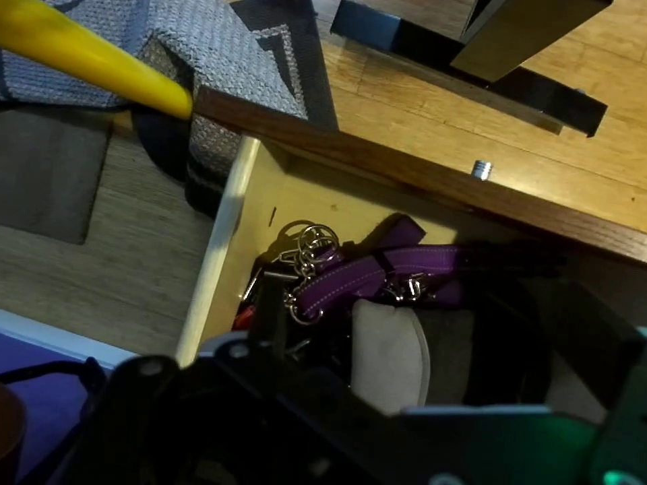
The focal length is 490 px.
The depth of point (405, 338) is 15.7 in.
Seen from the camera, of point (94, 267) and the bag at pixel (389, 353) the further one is point (94, 267).
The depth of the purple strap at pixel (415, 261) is 17.0 in.
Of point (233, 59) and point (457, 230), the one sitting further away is point (233, 59).
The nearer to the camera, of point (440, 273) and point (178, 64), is point (440, 273).
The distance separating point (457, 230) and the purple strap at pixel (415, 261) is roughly 2.2 in.
